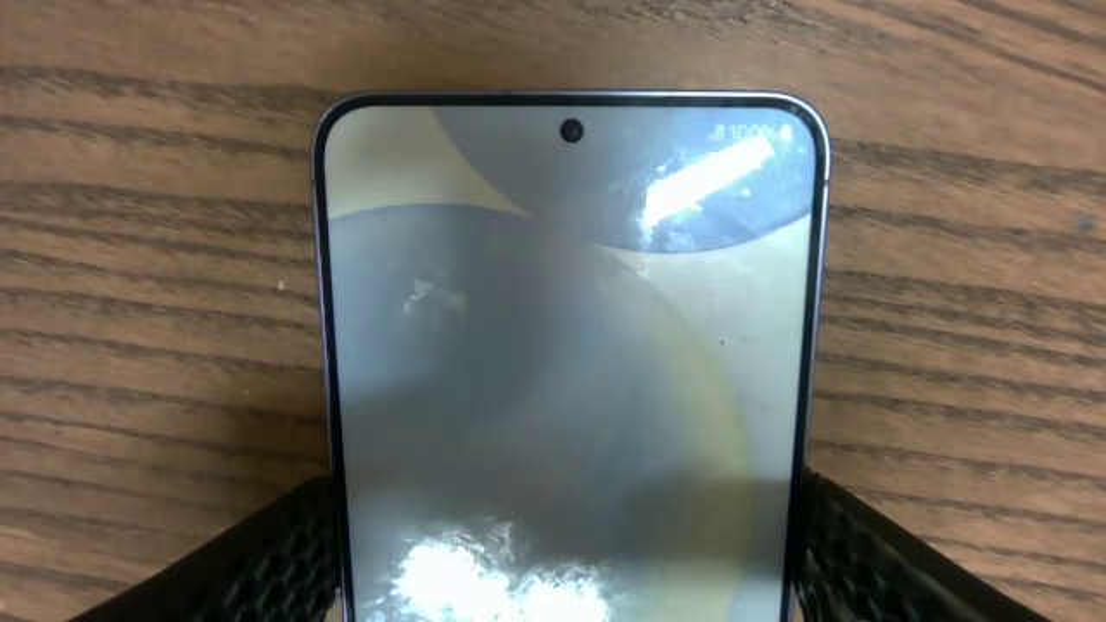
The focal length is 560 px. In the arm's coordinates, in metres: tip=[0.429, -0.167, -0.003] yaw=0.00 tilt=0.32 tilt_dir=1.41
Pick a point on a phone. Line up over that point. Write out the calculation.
Phone: at (571, 346)
Spot straight below the gripper: (549, 510)
Offset right in the picture ≈ 0.003 m
Offset up in the picture ≈ 0.029 m
Picture right, in the arm's axes = (cos(yaw), sin(yaw)) = (cos(0.00), sin(0.00)) = (1.000, 0.000)
Picture up, in the arm's axes = (-sin(yaw), cos(yaw)) = (0.000, 1.000)
Move = offset right × picture right + offset up × picture up = 0.003 × (1.000, 0.000) + 0.029 × (0.000, 1.000) = (0.003, 0.029) m
Goal = tip + move = (0.429, -0.167) + (0.003, 0.029) = (0.432, -0.138) m
Length of the move = √(0.003² + 0.029²) = 0.029 m
Already lined up (within 0.02 m)? 0.029 ≥ 0.02, so no
